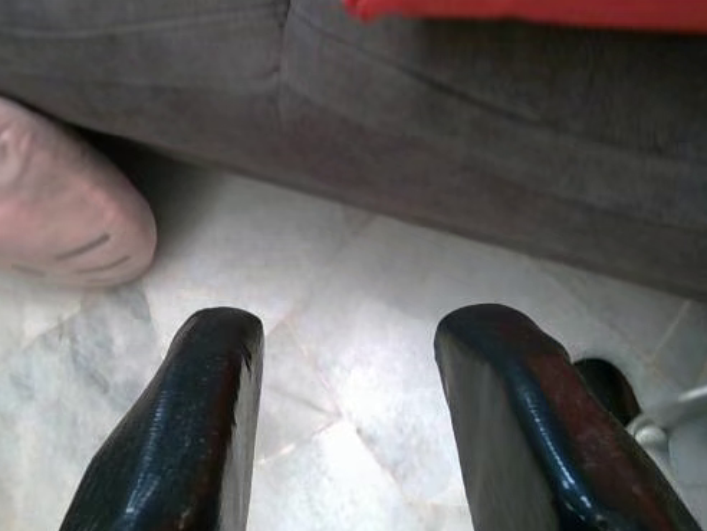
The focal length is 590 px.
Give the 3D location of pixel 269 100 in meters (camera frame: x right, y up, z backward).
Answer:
(-0.051, 0.099, -0.350)

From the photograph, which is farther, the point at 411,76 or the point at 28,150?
the point at 28,150

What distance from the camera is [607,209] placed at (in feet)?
0.991

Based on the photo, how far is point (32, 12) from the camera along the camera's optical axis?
385 mm

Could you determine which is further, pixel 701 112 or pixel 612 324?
pixel 612 324

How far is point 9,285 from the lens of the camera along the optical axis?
850 millimetres

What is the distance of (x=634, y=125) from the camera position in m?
0.263

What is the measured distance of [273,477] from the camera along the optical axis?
0.668 m

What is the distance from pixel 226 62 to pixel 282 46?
0.039 meters

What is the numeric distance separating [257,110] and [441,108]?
12.1cm

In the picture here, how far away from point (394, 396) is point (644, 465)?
607 millimetres

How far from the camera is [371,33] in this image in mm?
298

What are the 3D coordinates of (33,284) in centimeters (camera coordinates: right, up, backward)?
(-48.1, -2.7, -83.9)

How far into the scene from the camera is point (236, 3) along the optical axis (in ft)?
1.080

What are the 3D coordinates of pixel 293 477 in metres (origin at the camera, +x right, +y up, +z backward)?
(-0.070, -0.245, -0.662)

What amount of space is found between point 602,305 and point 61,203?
574mm

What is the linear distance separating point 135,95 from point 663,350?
0.549m

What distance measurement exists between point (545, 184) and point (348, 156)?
12.0 centimetres

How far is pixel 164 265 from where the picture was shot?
0.773 metres

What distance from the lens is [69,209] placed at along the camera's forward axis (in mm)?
587

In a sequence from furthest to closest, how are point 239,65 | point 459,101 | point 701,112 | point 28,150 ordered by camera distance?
point 28,150 → point 239,65 → point 459,101 → point 701,112

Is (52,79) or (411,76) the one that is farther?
(52,79)

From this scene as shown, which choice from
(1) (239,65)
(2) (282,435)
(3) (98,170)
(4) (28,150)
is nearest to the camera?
(1) (239,65)
